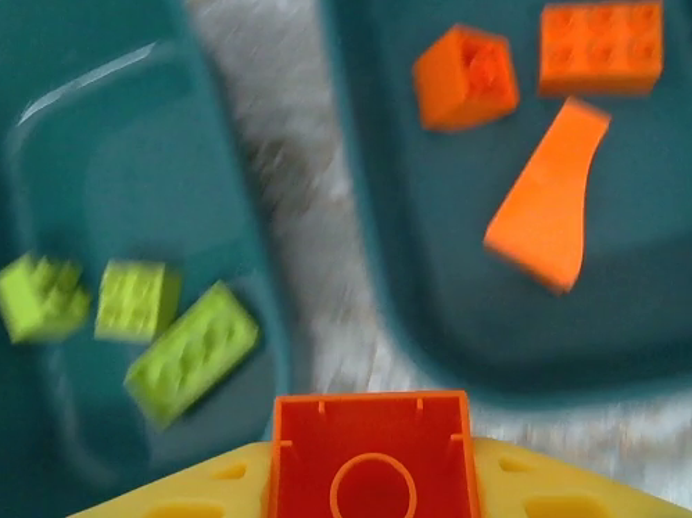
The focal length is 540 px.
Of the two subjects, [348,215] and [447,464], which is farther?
[348,215]

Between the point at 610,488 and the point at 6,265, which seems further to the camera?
the point at 6,265

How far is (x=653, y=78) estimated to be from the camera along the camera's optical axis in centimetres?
22.1

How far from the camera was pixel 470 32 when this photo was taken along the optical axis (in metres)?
0.257

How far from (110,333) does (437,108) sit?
0.652 feet

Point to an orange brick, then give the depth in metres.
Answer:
(372, 478), 0.079 metres

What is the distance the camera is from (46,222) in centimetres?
30.3

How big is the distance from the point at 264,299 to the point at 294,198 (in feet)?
0.285

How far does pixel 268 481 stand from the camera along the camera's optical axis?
7.8 cm

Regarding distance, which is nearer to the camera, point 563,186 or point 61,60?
point 563,186

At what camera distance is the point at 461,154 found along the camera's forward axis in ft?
0.820

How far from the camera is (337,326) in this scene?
0.258 m

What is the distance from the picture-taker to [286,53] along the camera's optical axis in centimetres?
28.5

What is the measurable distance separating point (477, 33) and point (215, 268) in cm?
17.1

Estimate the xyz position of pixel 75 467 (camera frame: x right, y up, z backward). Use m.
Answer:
(-0.134, -0.104, -0.271)

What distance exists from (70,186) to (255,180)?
0.109 metres

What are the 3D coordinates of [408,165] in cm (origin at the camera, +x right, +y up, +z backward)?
(2.9, 4.4, -25.4)

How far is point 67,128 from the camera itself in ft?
1.011
